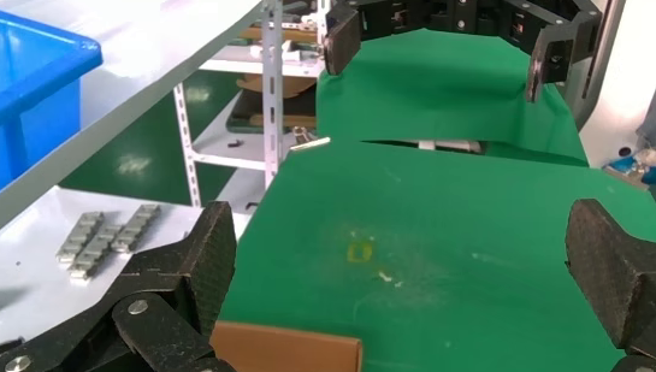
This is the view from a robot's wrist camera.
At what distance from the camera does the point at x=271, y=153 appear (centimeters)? ~90.4 cm
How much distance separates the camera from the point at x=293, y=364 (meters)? ~0.533 m
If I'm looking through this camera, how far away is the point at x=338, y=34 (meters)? ~0.280 m
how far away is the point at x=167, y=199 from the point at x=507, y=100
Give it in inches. ~56.1 in
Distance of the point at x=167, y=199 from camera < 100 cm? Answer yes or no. no
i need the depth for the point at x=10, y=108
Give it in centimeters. ~30.3 cm
